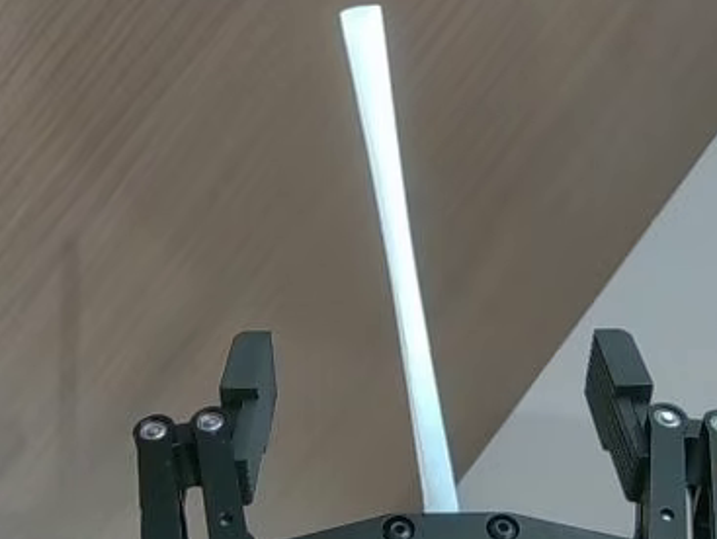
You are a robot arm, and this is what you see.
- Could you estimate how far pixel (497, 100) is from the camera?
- Roughly 0.45 m.
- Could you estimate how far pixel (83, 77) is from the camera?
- Roughly 0.28 m.
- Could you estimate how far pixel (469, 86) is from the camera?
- Roughly 0.43 m.
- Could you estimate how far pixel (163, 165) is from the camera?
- Roughly 0.33 m.
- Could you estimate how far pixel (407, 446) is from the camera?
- Roughly 0.66 m.
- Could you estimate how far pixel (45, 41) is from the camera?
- Roughly 0.27 m.
